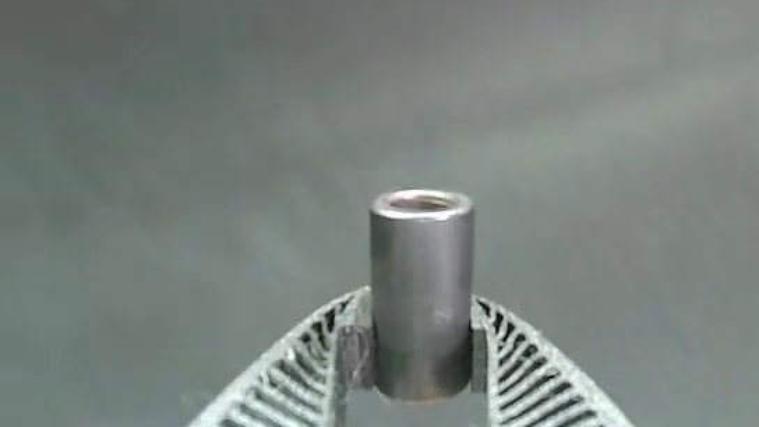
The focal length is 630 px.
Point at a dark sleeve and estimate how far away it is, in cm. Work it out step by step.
Position in the image: (422, 278)
Edges: (422, 190), (422, 399)
Size in pixels = 399 - 190 = 209 px
True size ≈ 4.1 cm
Depth = focal length * true size / size in pixels = 630 * 4.1 / 209 = 12.4 cm
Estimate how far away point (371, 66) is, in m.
0.329
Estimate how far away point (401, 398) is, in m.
0.122
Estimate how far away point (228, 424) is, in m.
0.093
